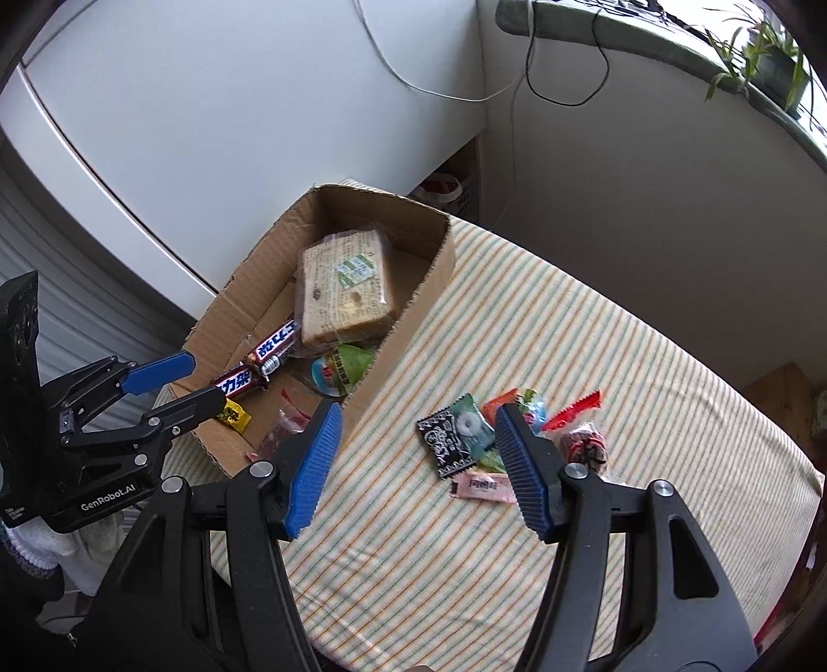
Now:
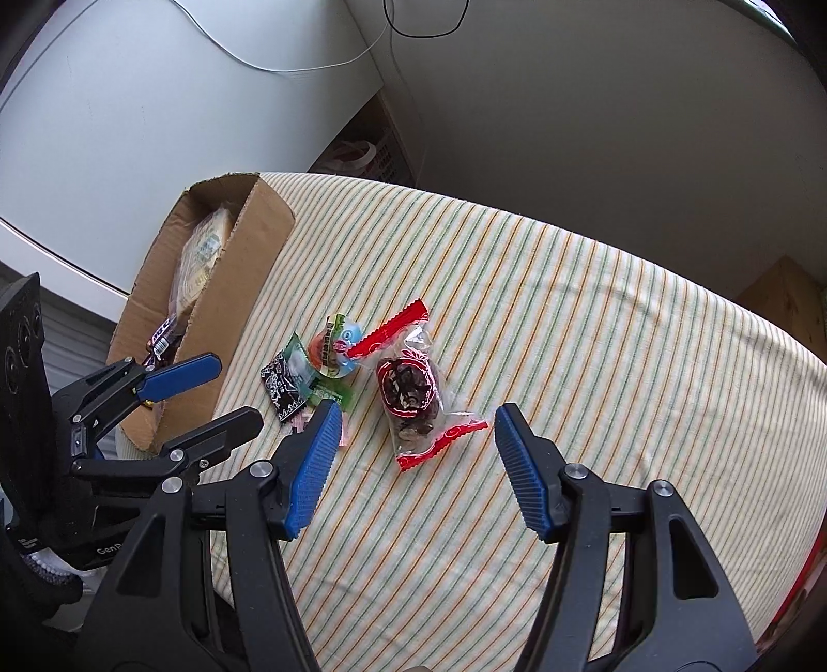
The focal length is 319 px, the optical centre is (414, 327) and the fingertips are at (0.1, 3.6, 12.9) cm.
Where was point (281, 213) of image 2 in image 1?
[452, 261]
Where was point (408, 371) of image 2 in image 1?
[593, 449]
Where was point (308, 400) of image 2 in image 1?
[478, 461]
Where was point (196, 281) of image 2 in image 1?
[340, 306]
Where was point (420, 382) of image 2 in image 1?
[600, 457]
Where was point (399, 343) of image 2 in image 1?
[578, 423]
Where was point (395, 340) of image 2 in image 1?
[573, 419]
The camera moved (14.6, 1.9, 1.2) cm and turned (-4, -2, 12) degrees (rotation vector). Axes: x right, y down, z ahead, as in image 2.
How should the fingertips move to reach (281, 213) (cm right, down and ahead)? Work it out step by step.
Same point in image 1: (452, 261)
Lens distortion: too large to triangulate
Depth ≈ 25.3 cm
Right of the camera ≈ -11.9 cm
Down from the camera ≈ -10.1 cm
From the fingertips = (right, down, depth) - fingertips = (-11.9, -10.1, 25.3) - (0.1, 3.6, 12.9) = (-12.0, -13.7, 12.4) cm
Between the fingers? no
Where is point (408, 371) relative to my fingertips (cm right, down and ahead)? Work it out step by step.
Same point in image 1: (593, 449)
Lens distortion: too large to triangulate
Depth ≈ 16.9 cm
Right of the camera = (x - centre x) · depth / focal length = (408 - 414) · 16.9 / 319 = -0.3 cm
Down from the camera = (y - centre y) · depth / focal length = (371 - 327) · 16.9 / 319 = 2.3 cm
From the fingertips = (right, down, depth) - fingertips = (-0.3, 2.3, 16.9) - (0.1, 3.6, 12.9) = (-0.4, -1.3, 4.0) cm
Between the fingers? no
